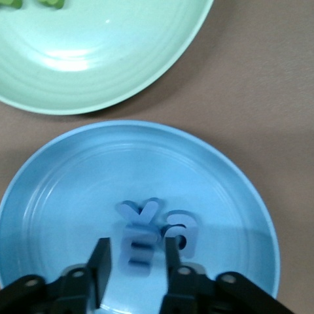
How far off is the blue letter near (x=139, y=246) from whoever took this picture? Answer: ~18.8 cm
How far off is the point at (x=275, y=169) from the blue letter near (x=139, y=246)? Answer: ~11.4 cm
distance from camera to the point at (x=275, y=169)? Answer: ~18.3 cm
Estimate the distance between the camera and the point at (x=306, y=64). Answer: ~17.1 cm
